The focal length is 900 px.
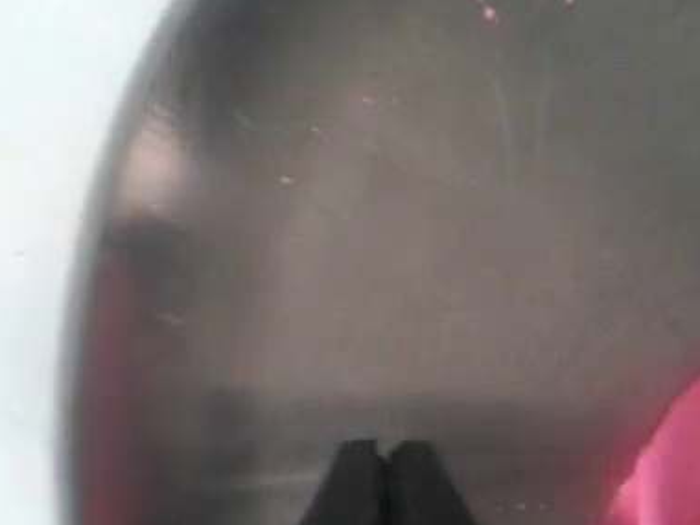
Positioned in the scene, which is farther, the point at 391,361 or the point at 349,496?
the point at 391,361

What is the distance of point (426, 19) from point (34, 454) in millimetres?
100

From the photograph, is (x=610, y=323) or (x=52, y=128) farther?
(x=52, y=128)

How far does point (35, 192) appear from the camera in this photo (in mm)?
165

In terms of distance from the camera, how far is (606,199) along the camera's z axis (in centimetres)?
15.0

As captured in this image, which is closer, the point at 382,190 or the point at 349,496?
the point at 349,496

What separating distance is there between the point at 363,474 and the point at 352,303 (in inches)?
2.00

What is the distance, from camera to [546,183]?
0.496 feet

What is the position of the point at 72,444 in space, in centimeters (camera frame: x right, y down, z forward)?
(-4.6, 3.0, 15.3)

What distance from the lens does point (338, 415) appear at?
148 millimetres

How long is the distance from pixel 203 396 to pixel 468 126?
0.209 feet

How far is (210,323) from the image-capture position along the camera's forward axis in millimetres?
153

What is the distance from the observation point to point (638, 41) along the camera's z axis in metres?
0.153

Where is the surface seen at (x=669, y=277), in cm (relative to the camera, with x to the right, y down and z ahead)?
(5.2, 0.2, 14.7)

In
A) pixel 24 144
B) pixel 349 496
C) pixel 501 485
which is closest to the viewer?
pixel 349 496

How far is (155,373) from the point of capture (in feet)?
0.503

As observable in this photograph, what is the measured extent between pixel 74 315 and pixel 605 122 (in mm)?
96

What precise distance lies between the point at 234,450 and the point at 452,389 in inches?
1.45

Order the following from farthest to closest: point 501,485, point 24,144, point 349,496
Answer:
point 24,144
point 501,485
point 349,496

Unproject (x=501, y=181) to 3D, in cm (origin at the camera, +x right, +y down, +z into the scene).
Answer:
(2.6, -1.4, 15.2)

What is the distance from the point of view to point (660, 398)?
0.144m

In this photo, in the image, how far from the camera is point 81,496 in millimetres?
151

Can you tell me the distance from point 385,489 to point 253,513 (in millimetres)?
53
